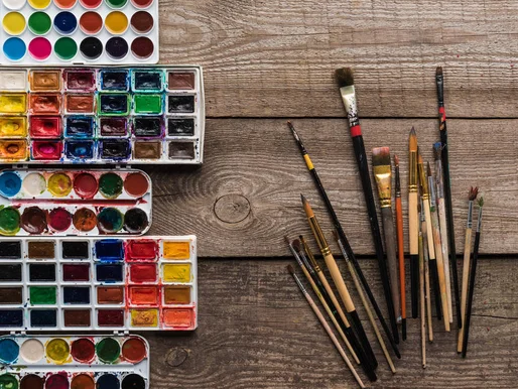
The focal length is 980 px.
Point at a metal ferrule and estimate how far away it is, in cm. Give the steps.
Position in the image: (350, 104)
Edge pixels: (347, 86), (354, 125)
Span in the image = sqrt((354 - 347)^2 + (125 - 86)^2) = 40 px
Physical span ≈ 3.6 cm
Depth = focal length * physical span / span in the image = 980 * 3.6 / 40 = 88.2 cm
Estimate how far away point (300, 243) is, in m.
0.878
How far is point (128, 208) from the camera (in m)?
0.871
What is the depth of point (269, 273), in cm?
88.3
